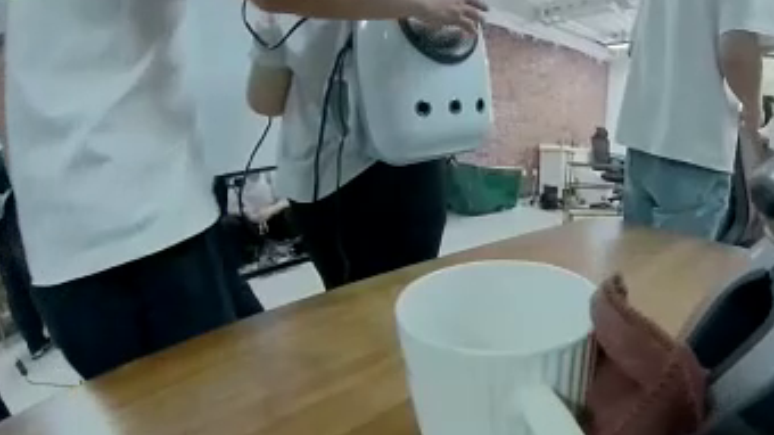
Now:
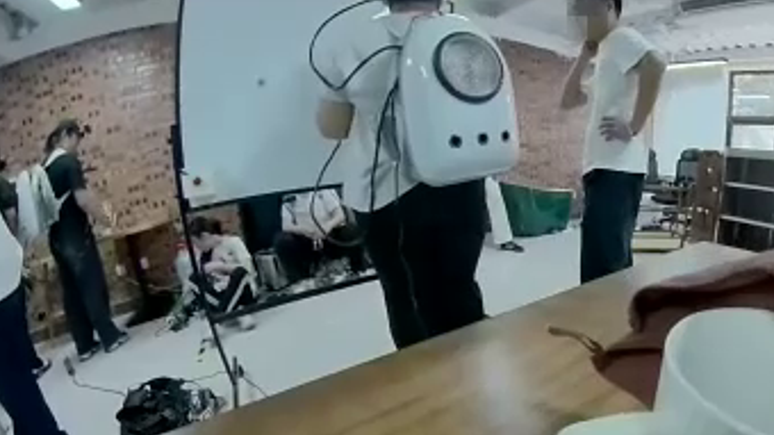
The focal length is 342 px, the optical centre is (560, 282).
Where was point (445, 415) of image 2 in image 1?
[279, 354]
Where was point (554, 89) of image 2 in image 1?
[505, 66]
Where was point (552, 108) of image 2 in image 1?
[502, 85]
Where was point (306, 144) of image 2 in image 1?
[239, 128]
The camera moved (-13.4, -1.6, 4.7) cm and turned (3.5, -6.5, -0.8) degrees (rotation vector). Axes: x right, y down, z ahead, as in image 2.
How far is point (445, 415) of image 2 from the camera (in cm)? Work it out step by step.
Match in image 1: (279, 354)
Lens distortion: too large to triangulate
Estimated depth ≈ 21.7 cm
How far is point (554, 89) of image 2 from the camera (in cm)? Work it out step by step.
Match in image 1: (505, 66)
Lens distortion: too large to triangulate
Estimated depth ≈ 384.2 cm
